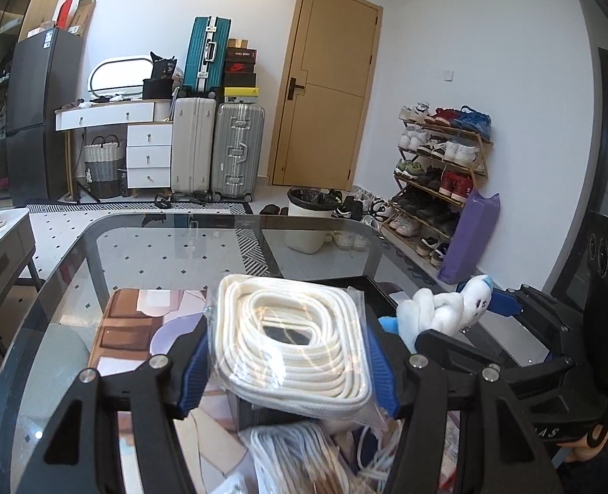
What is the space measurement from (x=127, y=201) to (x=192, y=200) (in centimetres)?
52.0

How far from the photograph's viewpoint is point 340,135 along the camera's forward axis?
8.041 feet

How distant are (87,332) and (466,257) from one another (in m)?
1.639

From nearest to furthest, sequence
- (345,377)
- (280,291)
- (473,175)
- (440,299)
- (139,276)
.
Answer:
(345,377), (280,291), (440,299), (139,276), (473,175)

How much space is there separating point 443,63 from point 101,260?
2292mm

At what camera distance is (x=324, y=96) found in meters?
2.188

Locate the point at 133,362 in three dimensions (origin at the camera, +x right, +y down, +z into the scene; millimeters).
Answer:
(-168, 117, 199)

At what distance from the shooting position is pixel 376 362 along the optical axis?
0.287ft

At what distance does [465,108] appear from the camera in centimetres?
122.8

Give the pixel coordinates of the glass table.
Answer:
(156,266)

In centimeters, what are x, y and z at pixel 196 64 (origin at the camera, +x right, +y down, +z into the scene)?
(-71.8, -124.7, 134.4)

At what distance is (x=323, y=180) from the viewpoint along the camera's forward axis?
2.648m

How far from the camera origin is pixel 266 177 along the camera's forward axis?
2.424 metres

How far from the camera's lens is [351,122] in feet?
7.920

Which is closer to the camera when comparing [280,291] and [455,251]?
[280,291]

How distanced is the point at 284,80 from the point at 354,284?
90.47 inches

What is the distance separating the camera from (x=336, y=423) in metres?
0.169

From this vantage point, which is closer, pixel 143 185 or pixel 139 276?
pixel 139 276
